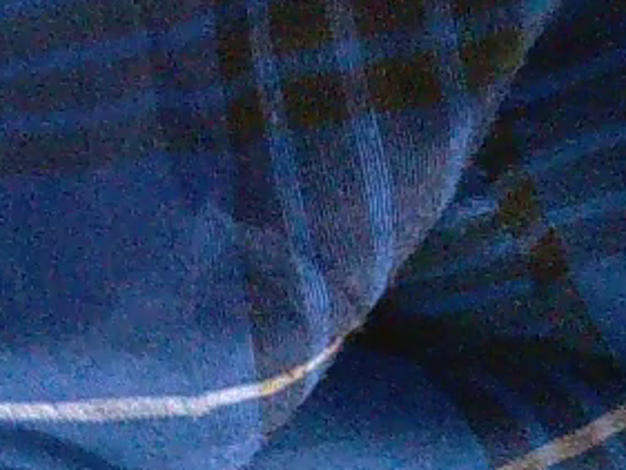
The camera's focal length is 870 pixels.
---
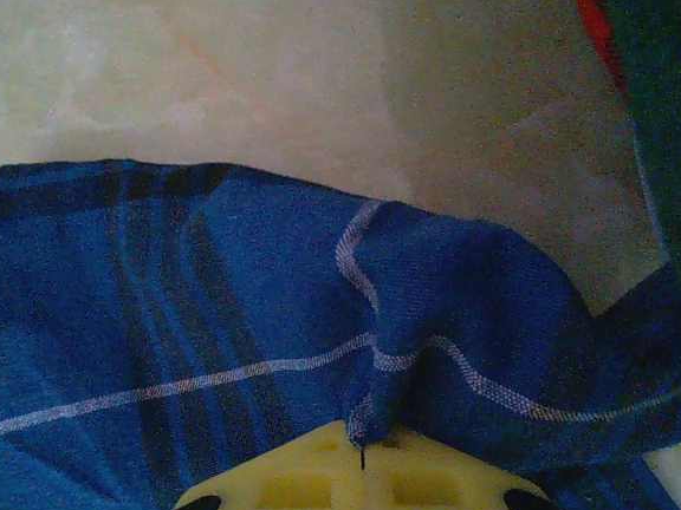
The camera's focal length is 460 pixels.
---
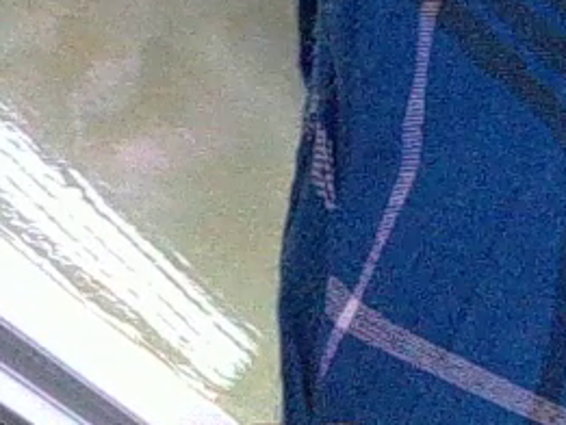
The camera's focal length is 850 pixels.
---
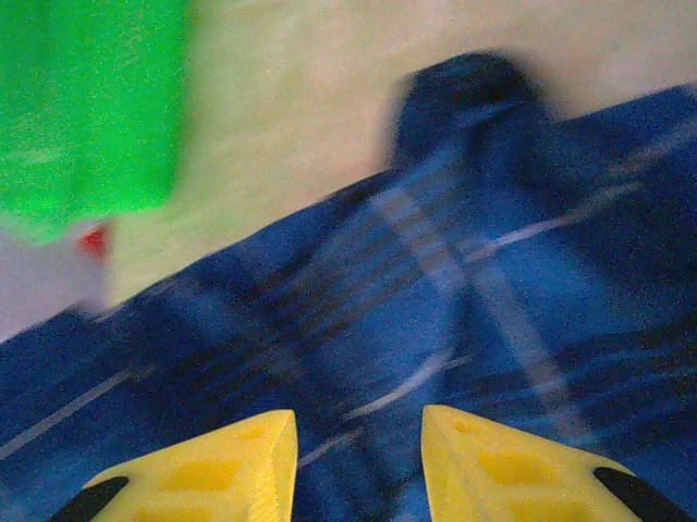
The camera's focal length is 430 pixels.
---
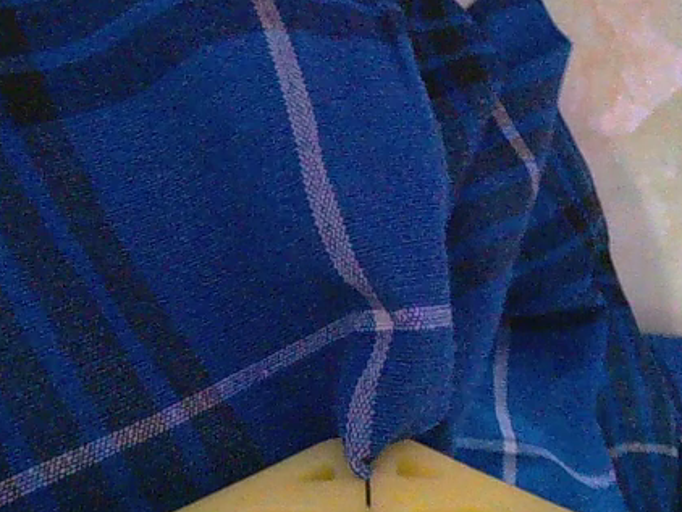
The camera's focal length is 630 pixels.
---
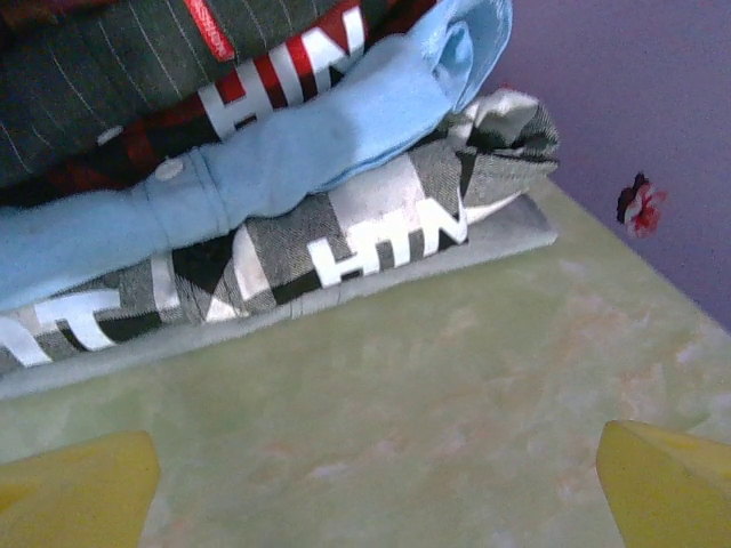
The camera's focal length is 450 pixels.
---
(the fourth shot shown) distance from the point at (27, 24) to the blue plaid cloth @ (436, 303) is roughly 20.3 inches
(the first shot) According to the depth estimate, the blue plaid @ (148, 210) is 4.8 inches from the camera.
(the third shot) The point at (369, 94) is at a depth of 5.8 inches.
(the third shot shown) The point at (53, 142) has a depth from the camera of 6.0 inches.
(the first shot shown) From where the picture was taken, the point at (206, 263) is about 4.7 inches away.
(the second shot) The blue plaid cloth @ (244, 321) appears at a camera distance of 4.2 inches.
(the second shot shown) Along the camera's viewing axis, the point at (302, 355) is 4.0 inches out.
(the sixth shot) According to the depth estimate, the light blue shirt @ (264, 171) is 6.6 inches from the camera.
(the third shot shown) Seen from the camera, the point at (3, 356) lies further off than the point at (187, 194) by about 1.1 inches.
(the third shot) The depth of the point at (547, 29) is 6.0 inches.
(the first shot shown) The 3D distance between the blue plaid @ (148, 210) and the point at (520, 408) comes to 2.9 inches.
